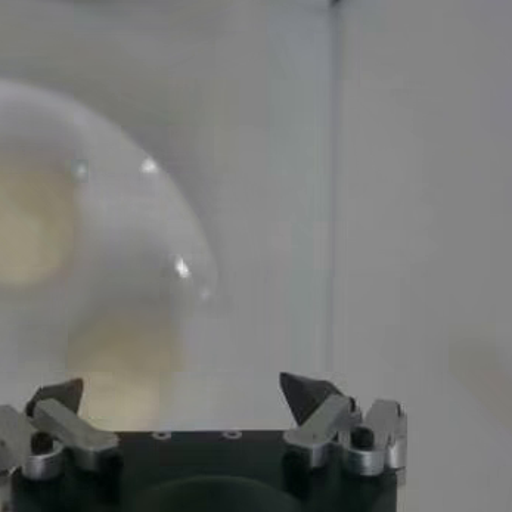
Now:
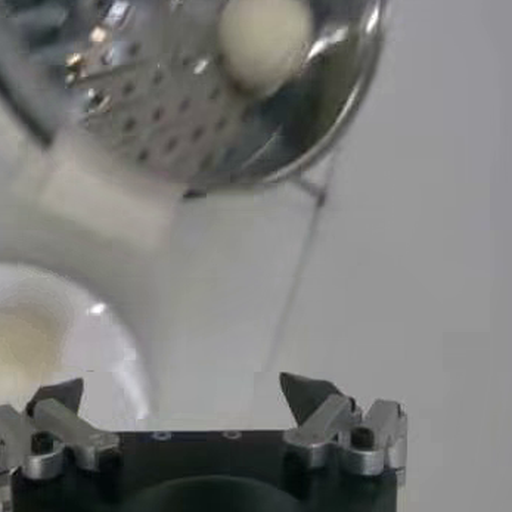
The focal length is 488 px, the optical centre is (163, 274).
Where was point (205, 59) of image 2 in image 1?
out of view
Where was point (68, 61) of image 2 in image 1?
out of view
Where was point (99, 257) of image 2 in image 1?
[95, 79]
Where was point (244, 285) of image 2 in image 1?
[282, 106]
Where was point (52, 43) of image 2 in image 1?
out of view
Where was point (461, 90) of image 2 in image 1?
out of view
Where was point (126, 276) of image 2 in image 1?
[137, 103]
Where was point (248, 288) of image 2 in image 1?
[288, 109]
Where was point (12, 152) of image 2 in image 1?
out of view
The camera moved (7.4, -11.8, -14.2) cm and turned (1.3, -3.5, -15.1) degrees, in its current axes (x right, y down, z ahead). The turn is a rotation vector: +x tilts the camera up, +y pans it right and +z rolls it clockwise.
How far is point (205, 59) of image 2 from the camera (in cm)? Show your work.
Same point in image 1: out of view, so can't triangulate
Depth by eye: about 36.4 cm
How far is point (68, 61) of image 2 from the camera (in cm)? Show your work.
Same point in image 1: out of view, so can't triangulate
Depth by eye: about 31.3 cm
